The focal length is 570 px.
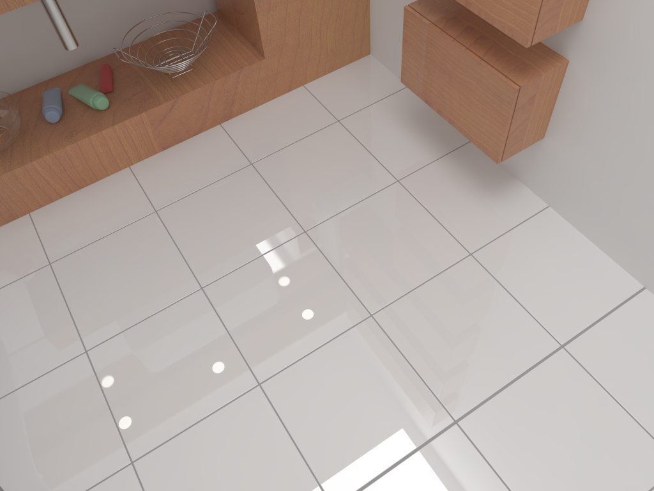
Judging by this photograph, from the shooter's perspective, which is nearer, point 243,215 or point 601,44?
point 601,44

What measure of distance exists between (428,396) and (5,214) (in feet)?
4.42

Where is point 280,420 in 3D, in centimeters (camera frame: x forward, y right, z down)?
(133, -11, 41)

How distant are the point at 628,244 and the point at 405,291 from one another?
57cm

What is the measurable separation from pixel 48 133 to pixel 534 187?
146 centimetres

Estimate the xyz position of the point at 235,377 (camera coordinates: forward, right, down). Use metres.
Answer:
(1.40, -0.22, 0.32)

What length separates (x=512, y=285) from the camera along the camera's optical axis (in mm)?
1491

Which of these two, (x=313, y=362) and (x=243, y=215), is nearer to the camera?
(x=313, y=362)

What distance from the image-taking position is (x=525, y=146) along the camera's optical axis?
1.49 m

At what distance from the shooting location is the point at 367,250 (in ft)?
5.21

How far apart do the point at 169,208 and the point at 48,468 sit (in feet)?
2.55

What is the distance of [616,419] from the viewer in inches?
50.1

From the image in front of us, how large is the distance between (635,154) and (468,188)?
1.62 ft

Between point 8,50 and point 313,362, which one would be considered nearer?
point 313,362

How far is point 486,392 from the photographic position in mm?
1329

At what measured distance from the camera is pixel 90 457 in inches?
51.4

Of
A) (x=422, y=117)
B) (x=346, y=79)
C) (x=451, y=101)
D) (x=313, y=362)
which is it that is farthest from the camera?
(x=346, y=79)

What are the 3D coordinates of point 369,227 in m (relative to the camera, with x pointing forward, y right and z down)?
(1.63, 0.12, -0.05)

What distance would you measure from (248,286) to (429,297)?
1.60 feet

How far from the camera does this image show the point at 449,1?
4.88ft

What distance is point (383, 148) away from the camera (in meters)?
1.82

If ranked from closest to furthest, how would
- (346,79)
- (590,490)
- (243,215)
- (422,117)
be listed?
(590,490) < (243,215) < (422,117) < (346,79)

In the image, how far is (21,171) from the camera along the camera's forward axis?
1.65 m
